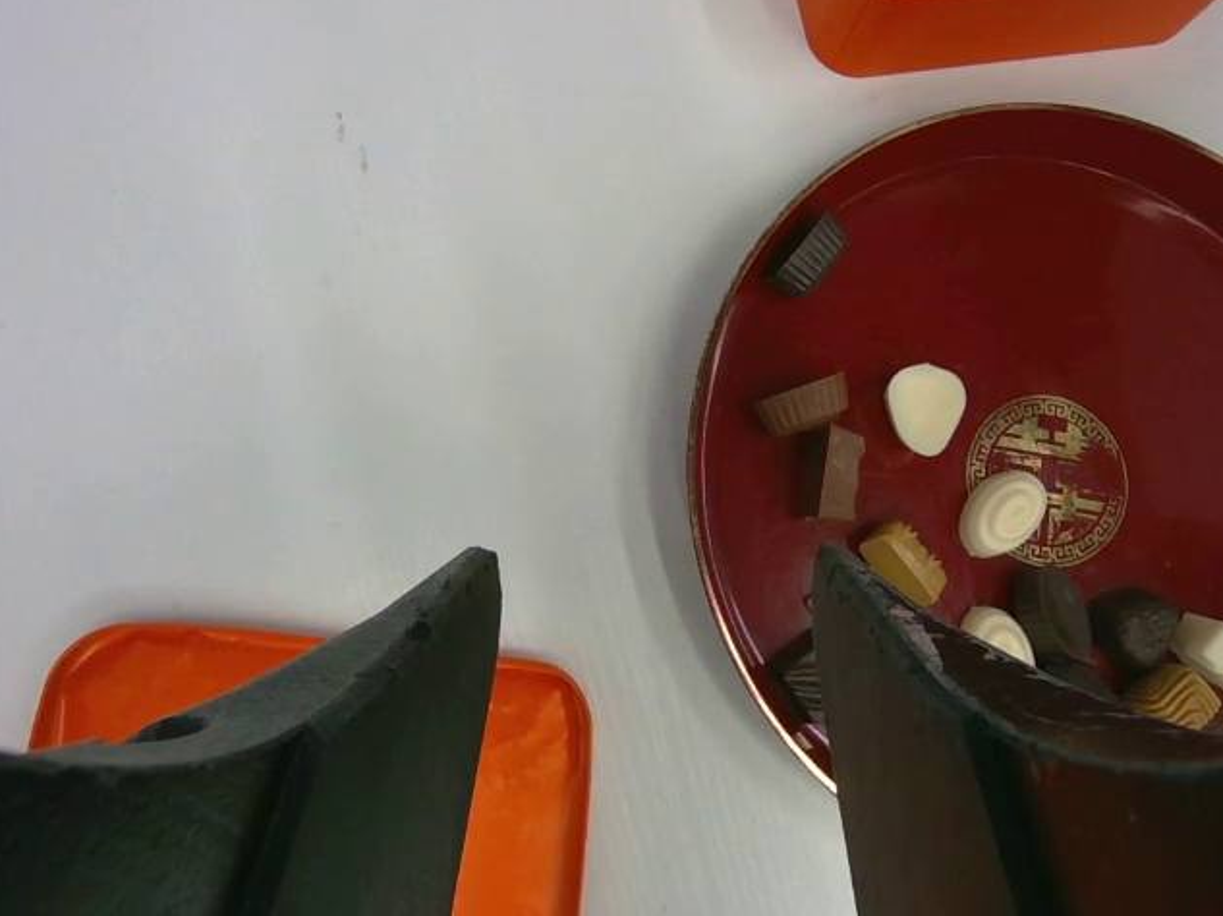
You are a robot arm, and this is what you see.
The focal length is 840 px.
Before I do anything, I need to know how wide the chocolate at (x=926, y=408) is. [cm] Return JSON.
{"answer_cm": 3.2}
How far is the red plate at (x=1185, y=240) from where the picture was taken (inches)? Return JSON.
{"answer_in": 14.2}
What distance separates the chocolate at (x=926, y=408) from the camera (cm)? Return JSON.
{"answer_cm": 31.7}
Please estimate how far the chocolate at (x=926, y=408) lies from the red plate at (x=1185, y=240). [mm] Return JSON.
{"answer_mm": 156}
